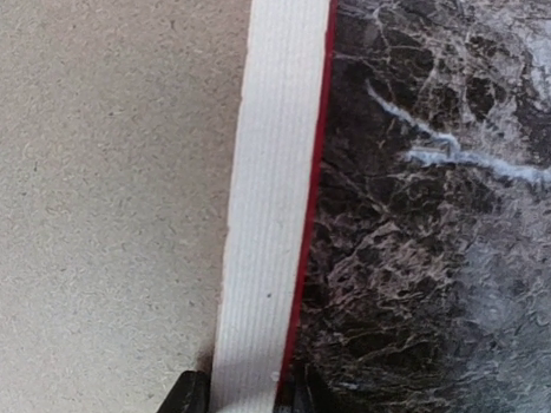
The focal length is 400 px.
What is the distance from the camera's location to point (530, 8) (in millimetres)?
80

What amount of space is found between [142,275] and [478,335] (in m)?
0.092

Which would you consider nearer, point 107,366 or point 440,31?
point 440,31

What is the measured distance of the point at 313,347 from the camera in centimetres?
10.2

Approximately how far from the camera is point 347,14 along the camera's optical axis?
89 mm

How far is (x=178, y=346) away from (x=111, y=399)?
36 mm

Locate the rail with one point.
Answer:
(276, 135)

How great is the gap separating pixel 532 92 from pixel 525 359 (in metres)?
0.070

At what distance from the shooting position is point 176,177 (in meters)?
0.101

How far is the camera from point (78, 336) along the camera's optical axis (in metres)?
0.113

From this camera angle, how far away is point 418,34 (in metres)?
0.087

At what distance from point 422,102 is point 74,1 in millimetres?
100

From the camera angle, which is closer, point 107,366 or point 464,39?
point 464,39

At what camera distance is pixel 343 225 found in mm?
96

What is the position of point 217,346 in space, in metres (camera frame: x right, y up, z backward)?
(-0.015, -0.037, -0.101)

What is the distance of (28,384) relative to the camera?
121 mm

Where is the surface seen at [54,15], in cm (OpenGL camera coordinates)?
(-6.5, 5.6, -9.8)
